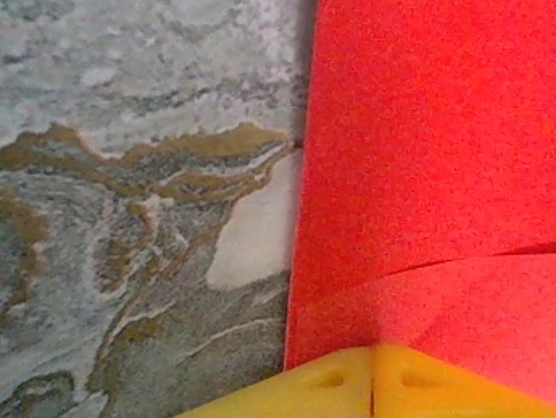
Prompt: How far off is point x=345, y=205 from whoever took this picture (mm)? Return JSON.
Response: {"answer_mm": 78}

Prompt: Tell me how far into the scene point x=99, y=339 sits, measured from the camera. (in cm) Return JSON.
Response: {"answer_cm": 7.2}

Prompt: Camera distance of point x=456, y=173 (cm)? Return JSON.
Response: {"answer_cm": 8.2}

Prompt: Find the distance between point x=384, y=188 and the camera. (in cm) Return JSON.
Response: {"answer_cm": 7.9}

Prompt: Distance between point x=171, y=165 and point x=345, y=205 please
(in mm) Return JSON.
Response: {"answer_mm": 22}

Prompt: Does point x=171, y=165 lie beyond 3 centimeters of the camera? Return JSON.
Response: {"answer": true}

